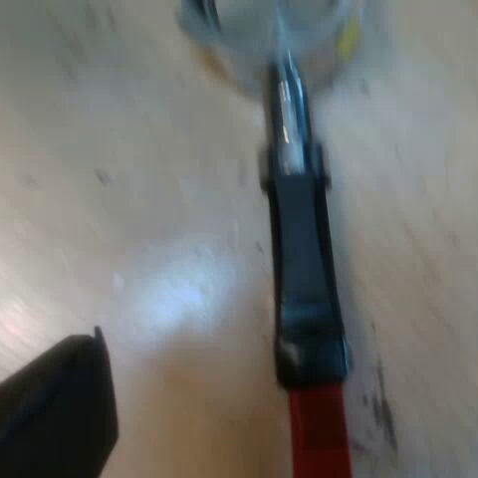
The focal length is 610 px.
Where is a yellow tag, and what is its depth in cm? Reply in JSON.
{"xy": [348, 42], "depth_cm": 22.6}
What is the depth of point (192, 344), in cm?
22.4
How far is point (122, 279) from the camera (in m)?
0.221
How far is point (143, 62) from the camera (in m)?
0.224
